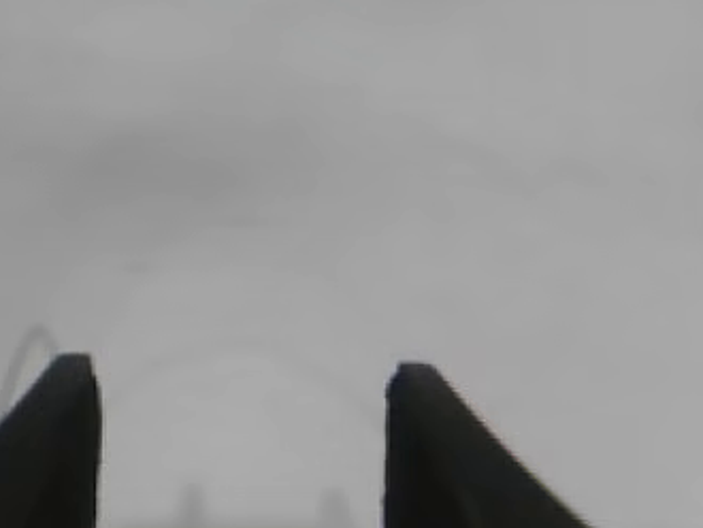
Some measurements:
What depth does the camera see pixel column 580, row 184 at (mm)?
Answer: 291 millimeters
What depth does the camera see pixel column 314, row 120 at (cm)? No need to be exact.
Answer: 29 centimeters
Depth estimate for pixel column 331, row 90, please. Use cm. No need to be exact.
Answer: 29 centimeters
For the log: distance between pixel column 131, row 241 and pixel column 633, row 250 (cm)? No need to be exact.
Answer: 13 centimeters
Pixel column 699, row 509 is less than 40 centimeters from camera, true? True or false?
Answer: True
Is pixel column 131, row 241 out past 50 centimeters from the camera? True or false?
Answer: False
